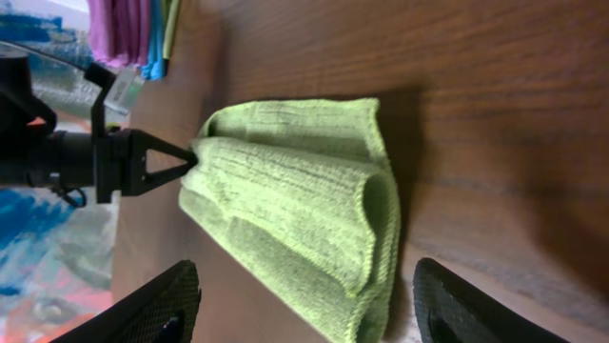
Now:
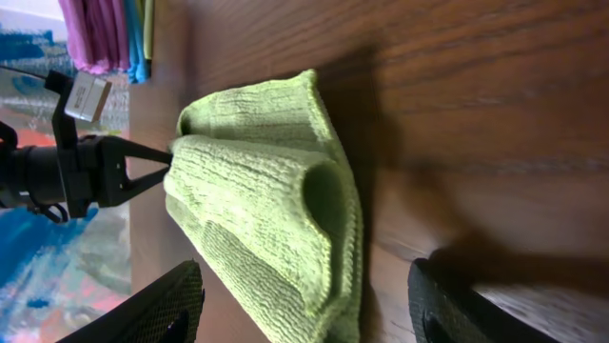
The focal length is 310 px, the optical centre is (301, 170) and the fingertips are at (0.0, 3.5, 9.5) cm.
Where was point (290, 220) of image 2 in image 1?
[343, 217]
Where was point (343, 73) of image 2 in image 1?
[390, 103]
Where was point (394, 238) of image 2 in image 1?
[427, 239]
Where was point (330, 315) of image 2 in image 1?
[369, 297]
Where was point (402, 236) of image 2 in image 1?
[435, 237]
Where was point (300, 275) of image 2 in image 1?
[338, 266]
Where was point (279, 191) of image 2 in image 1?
[340, 192]
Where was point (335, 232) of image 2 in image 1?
[378, 230]
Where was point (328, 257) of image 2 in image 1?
[372, 249]
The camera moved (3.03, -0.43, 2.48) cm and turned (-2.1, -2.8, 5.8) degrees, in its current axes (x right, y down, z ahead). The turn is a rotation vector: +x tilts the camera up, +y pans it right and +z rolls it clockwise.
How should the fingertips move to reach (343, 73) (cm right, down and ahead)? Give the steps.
Match in image 1: (390, 103)
Lens distortion: small
With the camera's turn undone = (390, 103) rotated by (2.1, 2.8, -5.8) degrees = (399, 80)
Disparity in x = 399 - 343 = 56 px
Pixels from centre = 399 - 301 = 98 px
Depth = (focal length · move right - pixels from centre · move ahead) / disparity = (310 · 3.03 - 98 · 2.48) / 56 = (939.3 - 243.04) / 56 = 696.26 / 56 = 12.4 cm
Right of the camera = (x - centre x) · depth / focal length = (343 - 301) · 12.4 / 310 = 1.7 cm
Down from the camera = (y - centre y) · depth / focal length = (73 - 170) · 12.4 / 310 = -3.9 cm
Offset = (right, down, depth) - fingertips = (1.7, -3.9, 12.4) - (0.0, 3.5, 9.5) = (1.7, -7.4, 2.9) cm
Between the fingers? no
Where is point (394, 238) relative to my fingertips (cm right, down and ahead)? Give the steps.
Match in image 1: (427, 239)
Lens distortion: small
With the camera's turn undone = (427, 239) rotated by (2.1, 2.8, -5.8) degrees = (450, 215)
Disparity in x = 450 - 394 = 56 px
Pixels from centre = 450 - 301 = 149 px
Depth = (focal length · move right - pixels from centre · move ahead) / disparity = (310 · 3.03 - 149 · 2.48) / 56 = (939.3 - 369.52) / 56 = 569.78 / 56 = 10.2 cm
Right of the camera = (x - centre x) · depth / focal length = (394 - 301) · 10.2 / 310 = 3.1 cm
Down from the camera = (y - centre y) · depth / focal length = (238 - 170) · 10.2 / 310 = 2.2 cm
Offset = (right, down, depth) - fingertips = (3.1, 2.2, 10.2) - (0.0, 3.5, 9.5) = (3.1, -1.3, 0.7) cm
Between the fingers? maybe
